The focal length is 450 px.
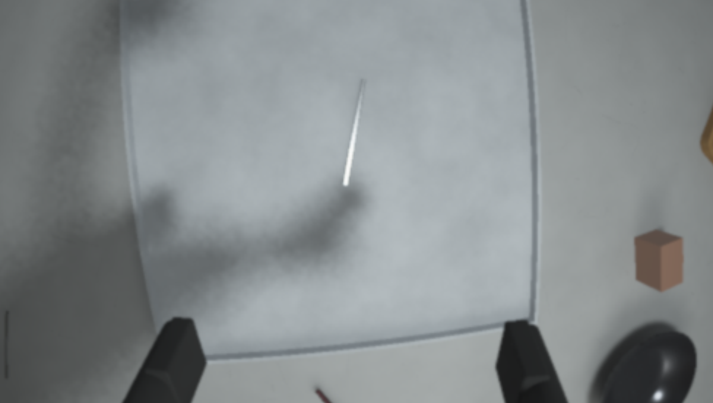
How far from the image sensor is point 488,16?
1.069ft

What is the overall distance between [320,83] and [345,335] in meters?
0.196

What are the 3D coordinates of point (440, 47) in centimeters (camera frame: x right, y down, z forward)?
(6.3, -11.8, 32.6)

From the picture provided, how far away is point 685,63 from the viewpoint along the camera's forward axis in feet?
1.159

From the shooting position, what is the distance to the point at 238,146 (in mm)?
321

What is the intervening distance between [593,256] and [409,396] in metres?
0.209

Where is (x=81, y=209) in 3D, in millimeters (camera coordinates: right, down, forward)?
(-222, 5, 317)

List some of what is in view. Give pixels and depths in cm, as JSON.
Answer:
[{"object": "bowl", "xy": [647, 387], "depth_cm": 39.8}, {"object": "block", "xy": [659, 259], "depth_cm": 33.7}, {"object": "tray", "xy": [278, 149], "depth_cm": 32.5}]

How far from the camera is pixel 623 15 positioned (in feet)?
1.115

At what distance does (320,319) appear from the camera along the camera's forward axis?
346 millimetres

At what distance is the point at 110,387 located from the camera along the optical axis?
1.114 feet

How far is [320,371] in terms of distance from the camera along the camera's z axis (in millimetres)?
356

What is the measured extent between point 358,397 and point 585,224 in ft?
0.822

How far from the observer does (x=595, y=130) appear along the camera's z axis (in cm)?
35.2
